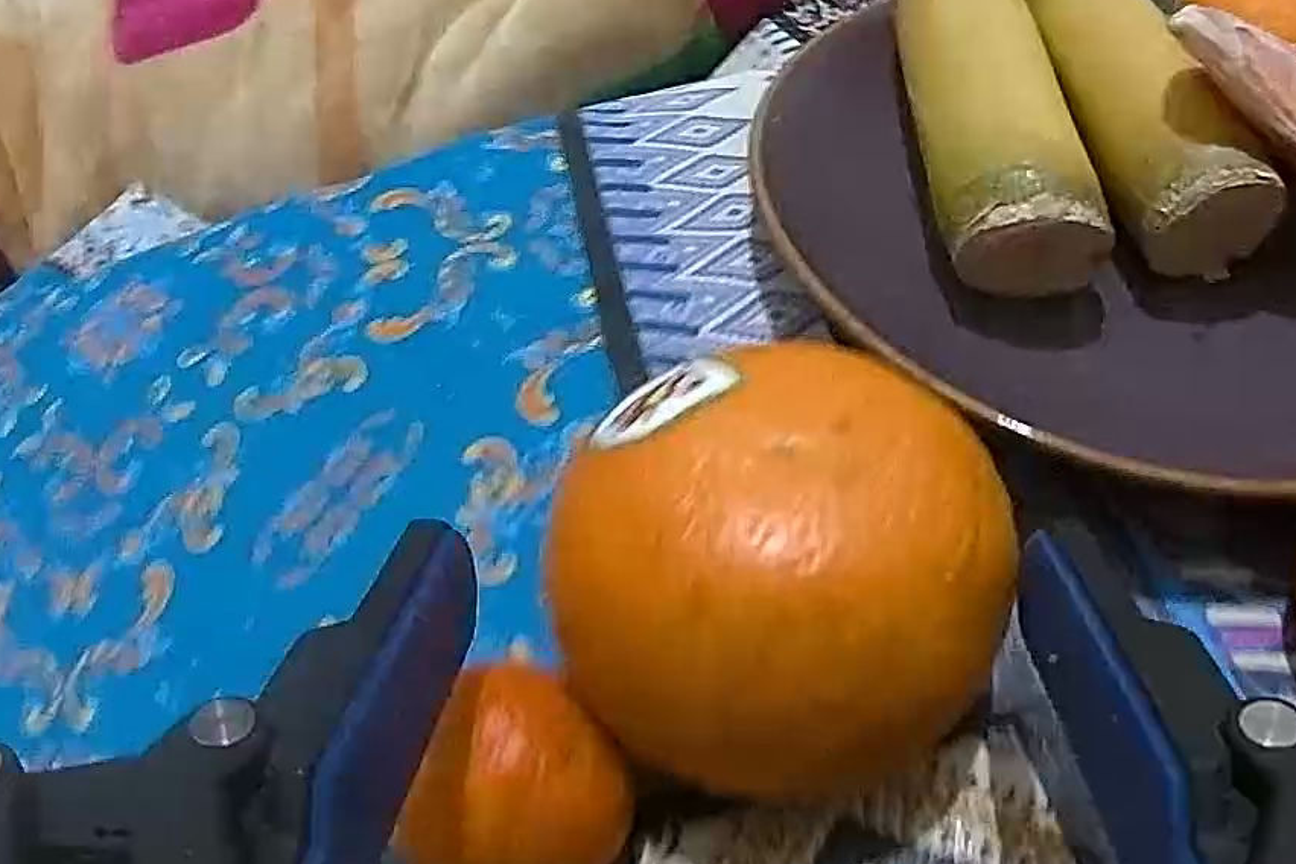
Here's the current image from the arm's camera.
**Question:** After turning the image a quarter turn counterclockwise, would the small orange seen at (522, 799) sit below or above the large orange seen at (785, 537)?
1. below
2. above
**Answer:** 1

**Question:** Camera's view: is leftward or rightward the way to push the small orange seen at (522, 799) so it ends up touching the large orange seen at (785, 537)?
1. rightward
2. leftward
**Answer:** 1

**Question:** A horizontal line sweeps down the photo from the top edge. Which of the small orange seen at (522, 799) or the large orange seen at (785, 537) does it touch first?
1. the large orange
2. the small orange
**Answer:** 1

